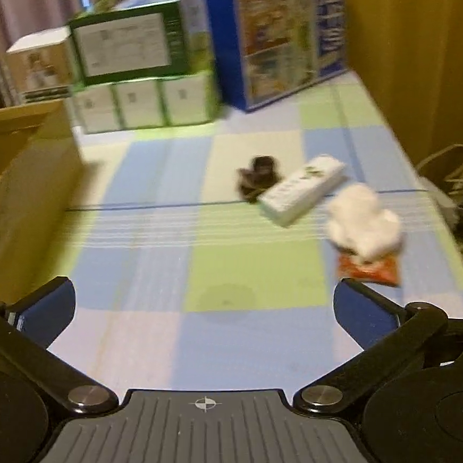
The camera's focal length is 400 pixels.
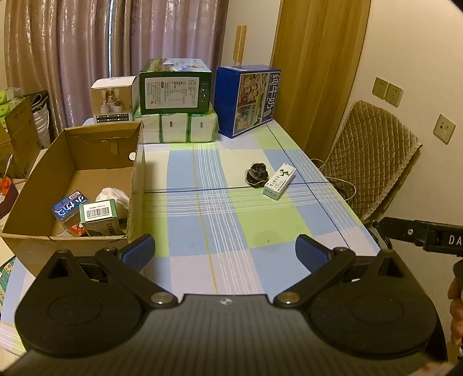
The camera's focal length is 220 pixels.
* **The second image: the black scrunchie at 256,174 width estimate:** 0.059m
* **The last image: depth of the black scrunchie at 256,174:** 0.524m
